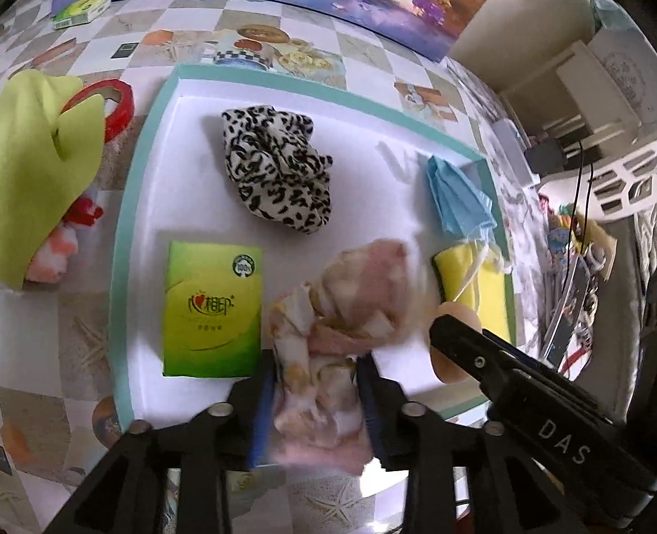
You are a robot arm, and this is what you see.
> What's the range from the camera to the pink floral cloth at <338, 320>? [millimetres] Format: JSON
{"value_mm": 108}
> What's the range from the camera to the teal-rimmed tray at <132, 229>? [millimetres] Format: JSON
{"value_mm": 113}
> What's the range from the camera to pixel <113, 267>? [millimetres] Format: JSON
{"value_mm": 97}
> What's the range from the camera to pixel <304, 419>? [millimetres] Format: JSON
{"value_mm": 96}
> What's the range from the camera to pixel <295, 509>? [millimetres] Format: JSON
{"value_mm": 131}
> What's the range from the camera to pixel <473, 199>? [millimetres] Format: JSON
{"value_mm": 197}
